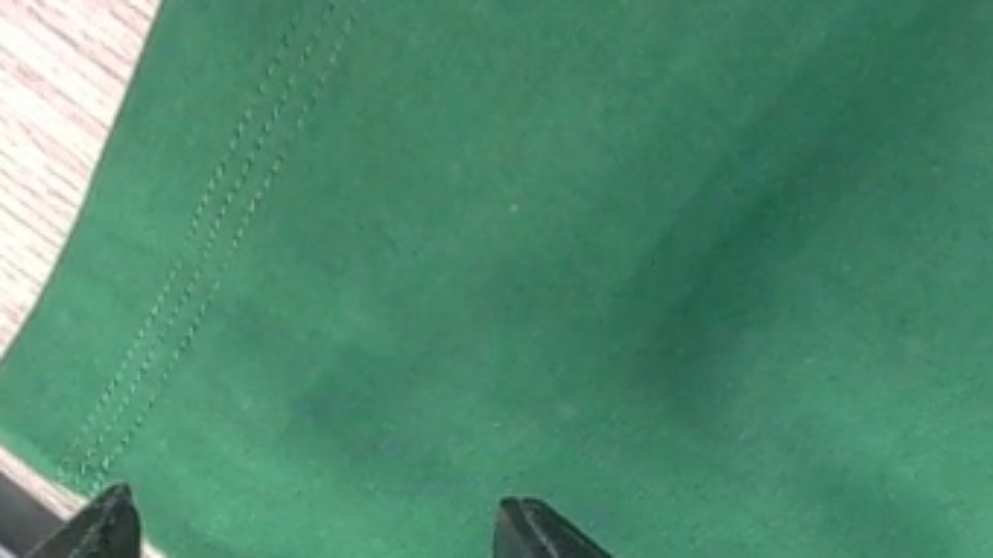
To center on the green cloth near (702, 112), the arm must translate right.
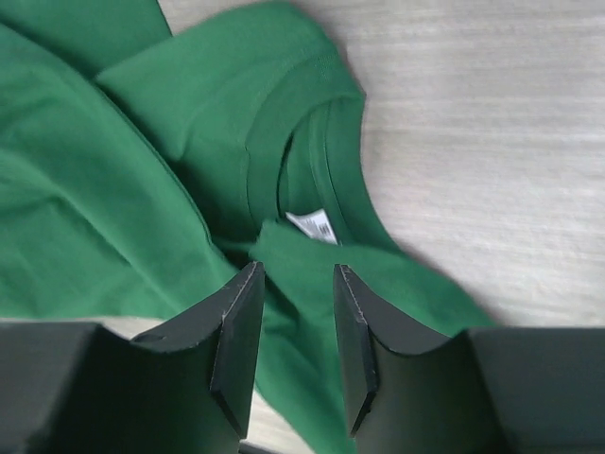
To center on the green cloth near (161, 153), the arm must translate left.
